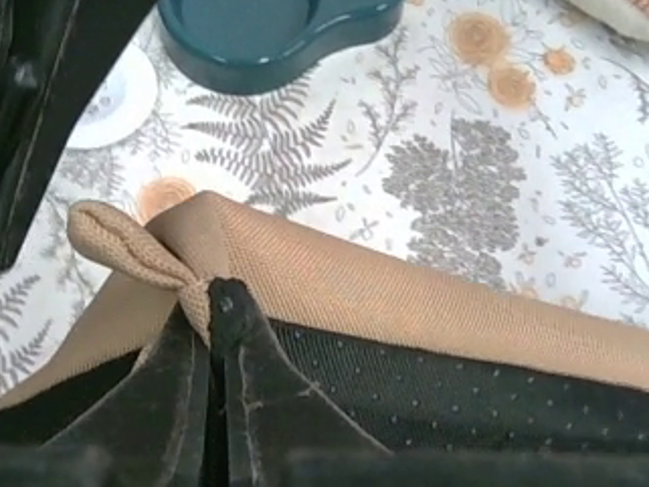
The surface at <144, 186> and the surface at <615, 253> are 296 mm apart.
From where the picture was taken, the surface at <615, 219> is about 520 mm away.
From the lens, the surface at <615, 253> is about 514 mm away.
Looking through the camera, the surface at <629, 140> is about 536 mm away.
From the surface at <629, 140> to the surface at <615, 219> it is 56 mm.
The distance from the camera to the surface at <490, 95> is 536 mm.
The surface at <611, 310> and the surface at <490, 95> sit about 155 mm from each other.
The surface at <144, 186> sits 498 mm from the camera.
